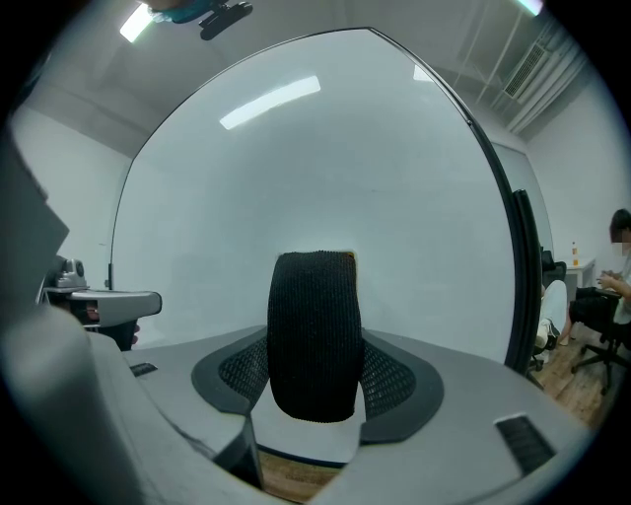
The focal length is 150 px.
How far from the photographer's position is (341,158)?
78.2cm

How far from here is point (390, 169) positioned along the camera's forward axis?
71.3cm

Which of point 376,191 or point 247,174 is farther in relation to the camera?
point 247,174

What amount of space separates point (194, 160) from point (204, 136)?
0.392 m

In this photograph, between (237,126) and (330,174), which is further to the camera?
(237,126)

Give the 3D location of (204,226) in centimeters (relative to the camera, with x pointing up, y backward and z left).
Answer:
(16.8, -85.6, 74.8)

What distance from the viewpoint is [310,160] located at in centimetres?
81.9

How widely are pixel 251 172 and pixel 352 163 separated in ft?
2.131

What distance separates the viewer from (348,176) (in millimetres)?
746

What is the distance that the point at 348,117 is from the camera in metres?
0.870

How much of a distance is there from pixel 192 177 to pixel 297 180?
3.542ft

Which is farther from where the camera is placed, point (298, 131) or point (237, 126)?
point (237, 126)

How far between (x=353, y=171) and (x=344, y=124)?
46.4cm

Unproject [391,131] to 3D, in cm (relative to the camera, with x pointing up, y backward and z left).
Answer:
(80.3, -77.7, -50.7)

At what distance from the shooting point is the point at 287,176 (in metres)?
0.818

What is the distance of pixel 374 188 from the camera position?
0.704 meters

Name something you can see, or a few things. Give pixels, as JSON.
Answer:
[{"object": "eraser", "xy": [314, 336]}]

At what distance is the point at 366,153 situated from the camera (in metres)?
0.763
